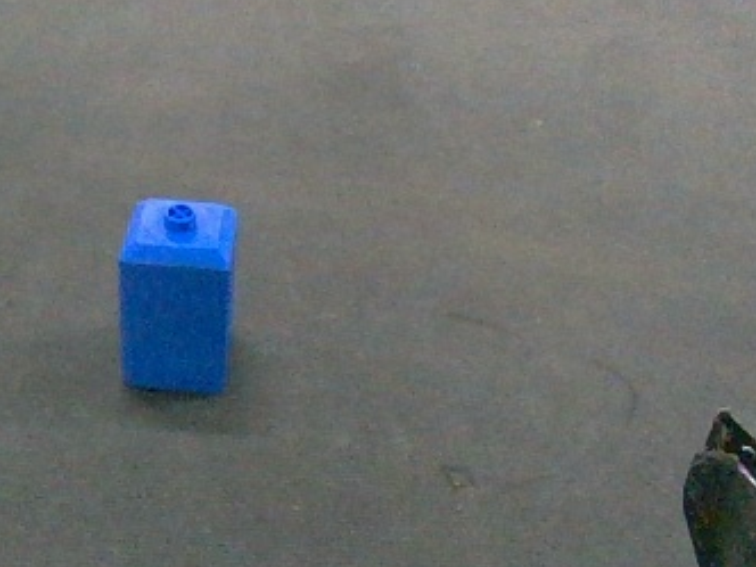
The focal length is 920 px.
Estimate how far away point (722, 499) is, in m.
0.093
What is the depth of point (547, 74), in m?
0.736
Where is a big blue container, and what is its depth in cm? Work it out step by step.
Position in the image: (178, 253)
Endpoints: (173, 389), (179, 200)
Span in pixels = √((179 - 173)² + (389 - 200)²) = 189 px
Physical span ≈ 8.2 cm
Distance from the camera = focal length · physical span / span in pixels = 920 · 8.2 / 189 = 39.9 cm
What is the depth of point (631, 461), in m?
0.373
